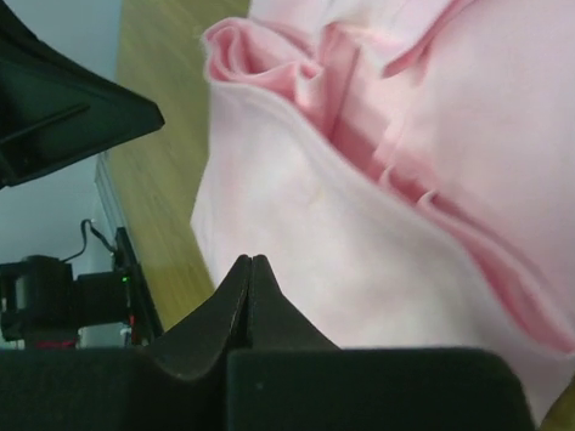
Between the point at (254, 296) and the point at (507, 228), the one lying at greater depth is the point at (507, 228).
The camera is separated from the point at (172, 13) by 403 millimeters.
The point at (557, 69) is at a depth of 135 millimeters.
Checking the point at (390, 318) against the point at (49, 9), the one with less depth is the point at (390, 318).
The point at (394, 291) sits 185 millimeters from the camera.
